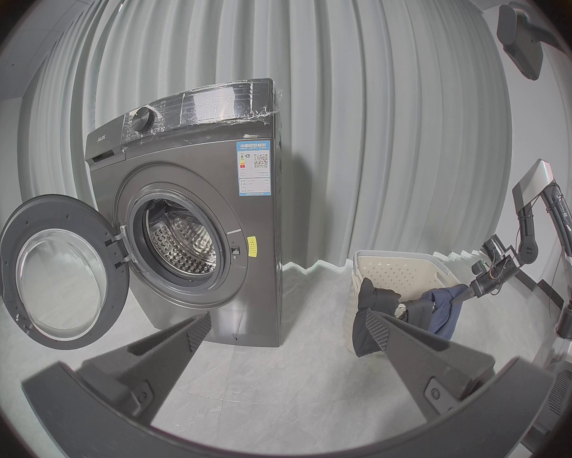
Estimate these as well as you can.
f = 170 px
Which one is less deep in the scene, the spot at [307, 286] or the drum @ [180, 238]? the drum @ [180, 238]
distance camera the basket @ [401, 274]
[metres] 0.625 metres
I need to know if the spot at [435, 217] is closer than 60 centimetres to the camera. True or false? false
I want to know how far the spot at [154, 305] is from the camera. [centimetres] 50.7 centimetres
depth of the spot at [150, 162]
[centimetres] 30.9 centimetres
